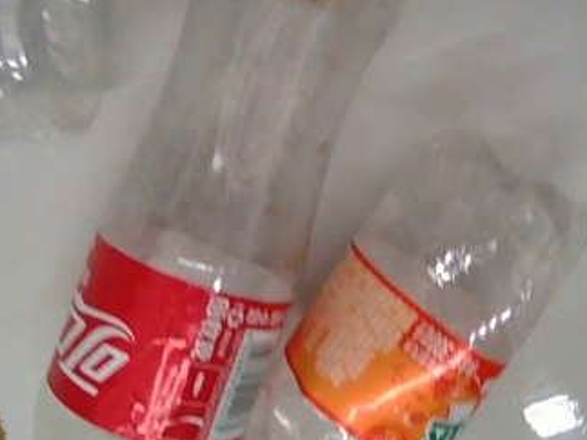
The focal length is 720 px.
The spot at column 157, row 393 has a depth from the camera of 19.1 centimetres.
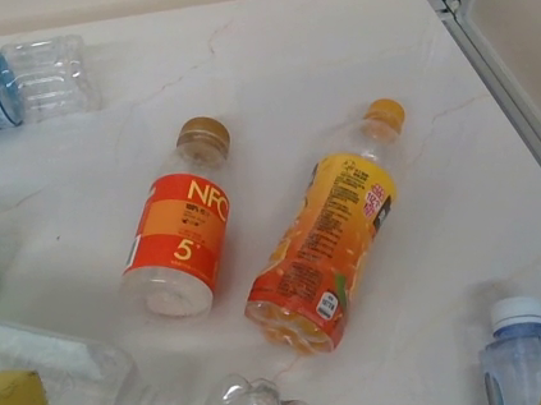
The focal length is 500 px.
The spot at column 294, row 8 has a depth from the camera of 54.4 centimetres.
